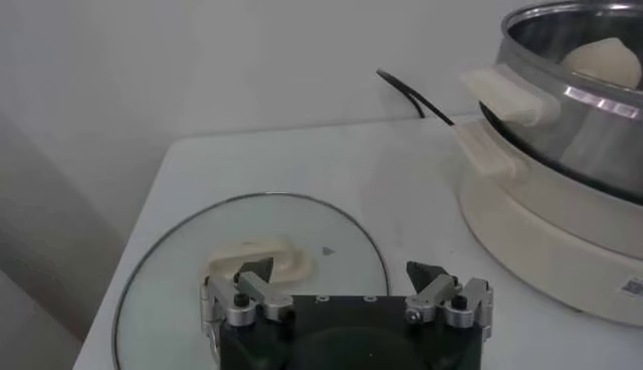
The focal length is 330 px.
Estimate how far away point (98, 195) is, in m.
0.628
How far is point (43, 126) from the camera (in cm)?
53.2
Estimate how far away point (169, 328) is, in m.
0.321
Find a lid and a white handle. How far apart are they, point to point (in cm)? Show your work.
Lid: pixel (159, 339), depth ≈ 31.3 cm
White handle: pixel (520, 105), depth ≈ 25.4 cm
Difference in the image plane ≈ 37.3 cm
Depth difference = 31.3 − 25.4 = 5.9 cm
Distance = √(difference in the image plane² + depth difference²) = √(37.3² + 5.9²) = 37.8 cm
